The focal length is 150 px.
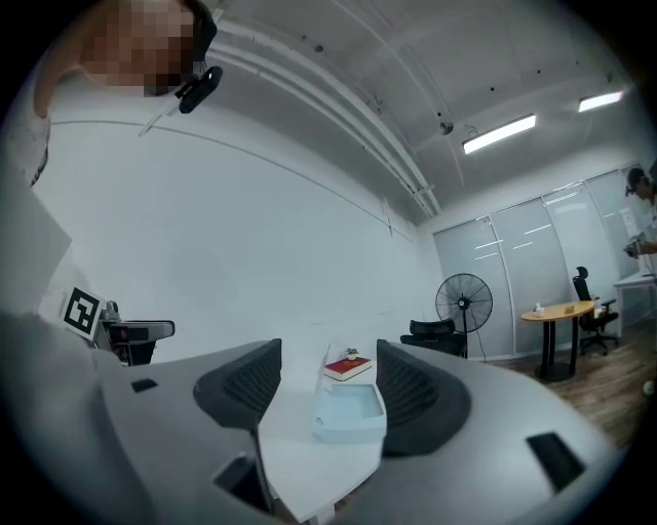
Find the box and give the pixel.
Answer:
(349, 414)

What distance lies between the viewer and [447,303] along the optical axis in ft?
5.81

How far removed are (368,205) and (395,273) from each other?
840mm

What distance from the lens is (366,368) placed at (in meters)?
0.82

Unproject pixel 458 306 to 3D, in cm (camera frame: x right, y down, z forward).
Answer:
(172.6, 53.7, 165.3)

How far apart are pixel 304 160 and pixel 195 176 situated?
0.86 meters

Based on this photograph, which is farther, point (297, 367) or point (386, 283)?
point (386, 283)

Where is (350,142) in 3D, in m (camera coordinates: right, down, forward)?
(0.338, -1.831, 1.920)

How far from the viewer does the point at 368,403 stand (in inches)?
18.75

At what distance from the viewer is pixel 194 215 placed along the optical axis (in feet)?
1.91

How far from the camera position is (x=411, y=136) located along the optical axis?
1.84m

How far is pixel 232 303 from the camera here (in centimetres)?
62.8

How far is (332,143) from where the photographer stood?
1.55 meters

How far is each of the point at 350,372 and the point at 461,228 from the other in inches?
115.19

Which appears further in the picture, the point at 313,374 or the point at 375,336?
the point at 375,336

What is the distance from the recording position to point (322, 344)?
2.878 feet

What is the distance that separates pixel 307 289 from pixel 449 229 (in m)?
2.85

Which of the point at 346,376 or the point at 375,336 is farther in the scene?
the point at 375,336
